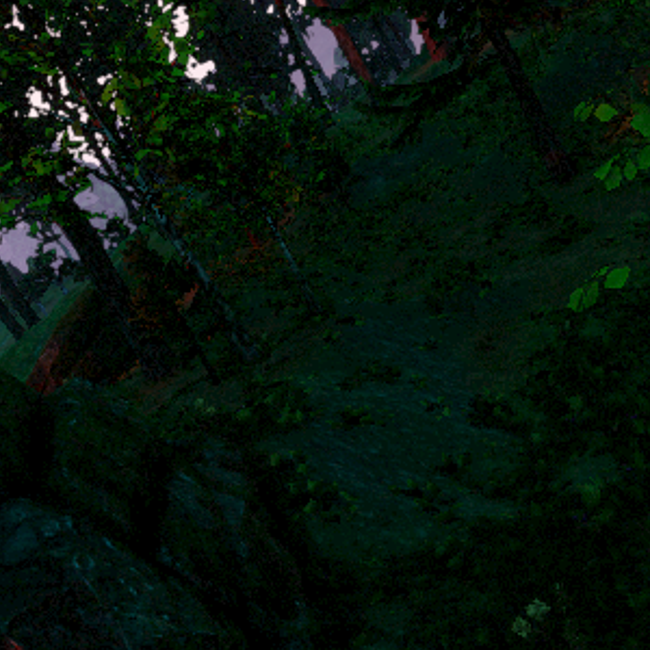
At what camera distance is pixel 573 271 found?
1701cm

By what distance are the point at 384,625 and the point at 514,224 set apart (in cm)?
1633

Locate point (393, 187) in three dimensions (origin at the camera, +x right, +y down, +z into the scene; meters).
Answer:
(2.85, -5.90, 29.07)

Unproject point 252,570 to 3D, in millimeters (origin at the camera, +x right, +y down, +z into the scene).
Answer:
(-741, 2447, 7129)

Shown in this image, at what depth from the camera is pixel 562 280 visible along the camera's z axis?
17013mm

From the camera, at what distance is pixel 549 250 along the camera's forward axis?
745 inches

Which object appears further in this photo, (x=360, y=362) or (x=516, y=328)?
(x=516, y=328)

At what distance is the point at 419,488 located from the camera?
1042cm

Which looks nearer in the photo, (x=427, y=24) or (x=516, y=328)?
(x=516, y=328)

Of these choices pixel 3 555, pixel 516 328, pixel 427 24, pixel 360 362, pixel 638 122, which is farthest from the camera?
pixel 427 24

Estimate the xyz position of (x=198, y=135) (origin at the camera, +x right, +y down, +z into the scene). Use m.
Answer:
(-2.90, -4.35, 15.44)

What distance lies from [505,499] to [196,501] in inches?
183

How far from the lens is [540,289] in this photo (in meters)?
17.2

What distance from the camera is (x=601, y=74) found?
24.7m

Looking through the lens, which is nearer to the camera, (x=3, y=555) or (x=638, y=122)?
(x=638, y=122)

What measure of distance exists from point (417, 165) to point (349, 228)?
13.5 ft

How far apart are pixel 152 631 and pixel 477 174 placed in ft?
75.7

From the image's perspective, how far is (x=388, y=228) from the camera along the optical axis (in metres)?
27.0

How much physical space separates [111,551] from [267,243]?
23.1 meters

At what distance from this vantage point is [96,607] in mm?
5459

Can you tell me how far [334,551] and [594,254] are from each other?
37.8 feet

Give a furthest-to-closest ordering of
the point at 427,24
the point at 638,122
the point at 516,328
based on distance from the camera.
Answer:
the point at 427,24, the point at 516,328, the point at 638,122

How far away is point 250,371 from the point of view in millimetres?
15038
